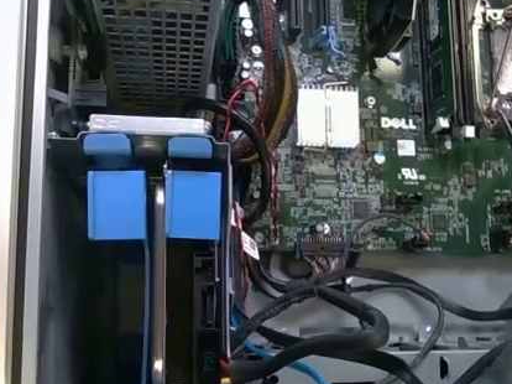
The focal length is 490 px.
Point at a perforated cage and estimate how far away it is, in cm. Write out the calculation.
Position in the image: (157, 35)
Edge pixels: (105, 41), (213, 45)
Size in the image = √((213 − 105)² + (45 − 41)²) = 108 px
Real size ≈ 5.0 cm
Depth = focal length × real size / size in the image = 490 × 5.0 / 108 = 22.7 cm
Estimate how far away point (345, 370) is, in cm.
24.4
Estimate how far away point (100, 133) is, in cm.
18.5
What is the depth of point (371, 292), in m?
0.344
